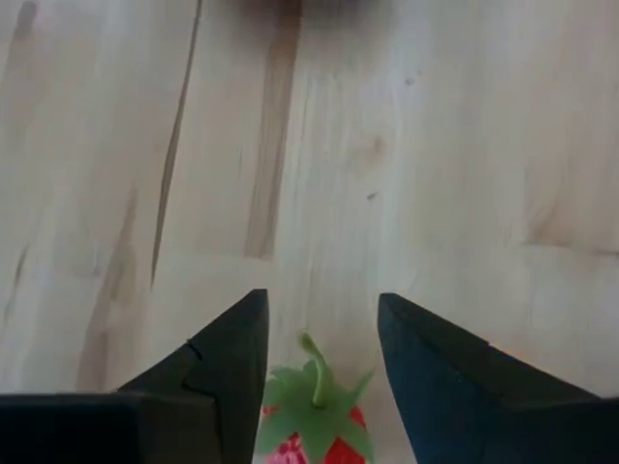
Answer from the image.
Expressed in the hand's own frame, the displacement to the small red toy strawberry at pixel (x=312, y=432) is 0.3 cm to the left, 3.3 cm down and 0.9 cm back.
